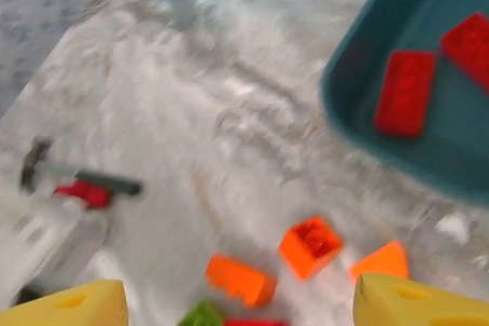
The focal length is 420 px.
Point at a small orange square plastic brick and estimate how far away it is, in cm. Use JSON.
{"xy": [309, 246], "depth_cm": 31.3}
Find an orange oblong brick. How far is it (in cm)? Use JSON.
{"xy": [227, 273], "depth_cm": 31.9}
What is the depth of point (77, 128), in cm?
49.5
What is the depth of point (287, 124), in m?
0.382
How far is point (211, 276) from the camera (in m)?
0.324
